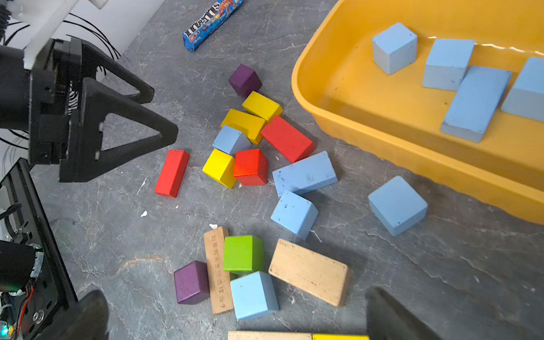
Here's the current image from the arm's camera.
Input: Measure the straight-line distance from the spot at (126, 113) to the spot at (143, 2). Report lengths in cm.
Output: roughly 60.0 centimeters
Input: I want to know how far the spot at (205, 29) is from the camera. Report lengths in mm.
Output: Estimated at 451 millimeters.
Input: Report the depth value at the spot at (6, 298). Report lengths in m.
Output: Around 0.356 meters.
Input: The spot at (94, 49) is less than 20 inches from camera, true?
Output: yes
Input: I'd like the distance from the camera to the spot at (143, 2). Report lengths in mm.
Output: About 604 millimeters from the camera.
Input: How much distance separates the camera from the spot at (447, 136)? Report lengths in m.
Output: 0.258 meters from the camera.
